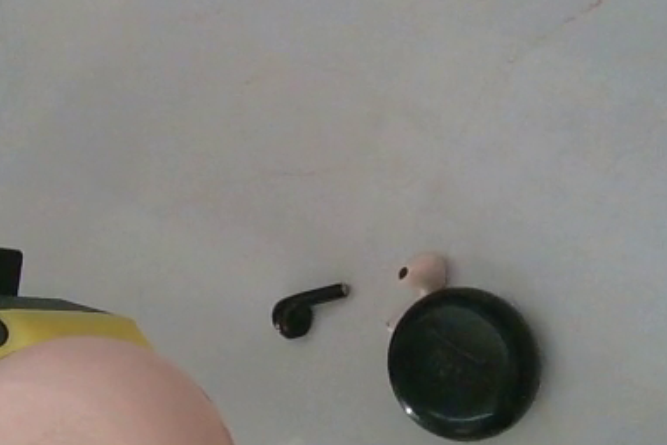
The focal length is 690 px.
If the black earbud at pixel (308, 308) were shoved straight away from the black round puck, which way would it slide in the camera's view, right or left?
left
When shrinking the frame from the left edge only, which survives the crop longest, the black round puck or the black earbud at pixel (308, 308)?
the black round puck
